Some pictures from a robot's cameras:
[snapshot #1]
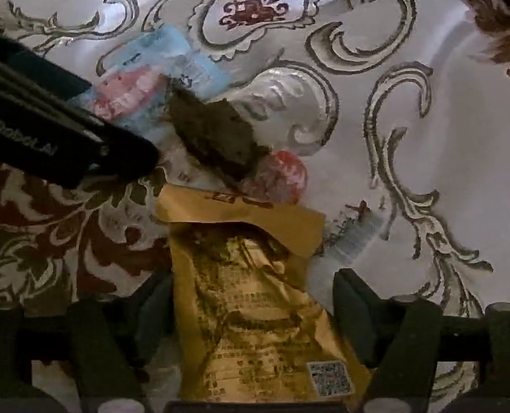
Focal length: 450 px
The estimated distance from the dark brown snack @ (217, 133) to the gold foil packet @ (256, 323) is 10 centimeters.
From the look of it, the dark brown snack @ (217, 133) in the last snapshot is 20 centimeters from the camera.
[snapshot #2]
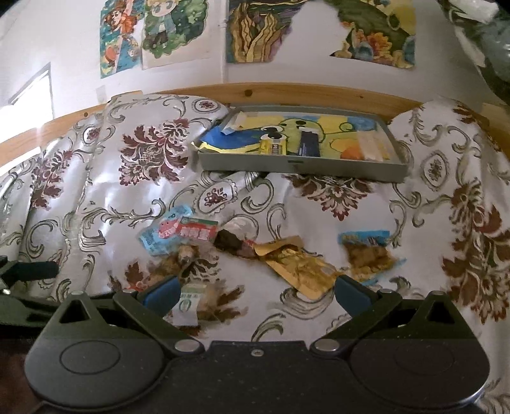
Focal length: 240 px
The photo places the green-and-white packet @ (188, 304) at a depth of 21 centimeters.
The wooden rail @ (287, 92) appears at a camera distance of 53 centimeters.
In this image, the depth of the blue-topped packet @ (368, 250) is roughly 27 centimeters.
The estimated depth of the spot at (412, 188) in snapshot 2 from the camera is 33 centimeters.
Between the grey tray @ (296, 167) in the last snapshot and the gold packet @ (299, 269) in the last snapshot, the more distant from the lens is the grey tray.
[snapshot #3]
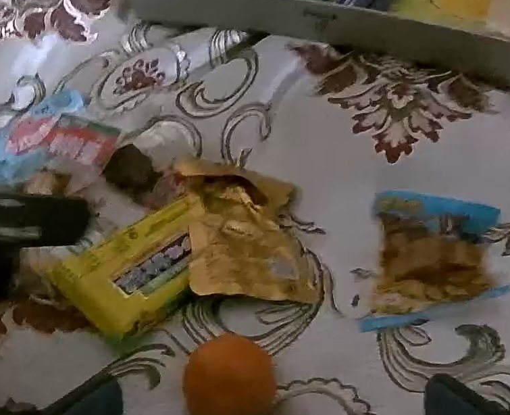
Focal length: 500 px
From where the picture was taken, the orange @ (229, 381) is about 18 centimeters away.
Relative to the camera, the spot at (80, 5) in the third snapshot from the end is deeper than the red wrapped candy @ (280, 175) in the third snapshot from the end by 8 centimeters.
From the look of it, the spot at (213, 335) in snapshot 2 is 19 centimeters from the camera.
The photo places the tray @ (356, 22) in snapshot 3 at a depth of 31 centimeters.
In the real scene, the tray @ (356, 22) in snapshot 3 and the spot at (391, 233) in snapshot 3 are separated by 15 centimeters, point to point.
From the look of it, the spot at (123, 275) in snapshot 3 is 23 centimeters from the camera.
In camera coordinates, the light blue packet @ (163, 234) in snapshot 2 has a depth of 32 centimeters.
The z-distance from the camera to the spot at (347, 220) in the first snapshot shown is 18 centimeters.
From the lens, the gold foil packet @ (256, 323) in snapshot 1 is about 13 centimeters away.
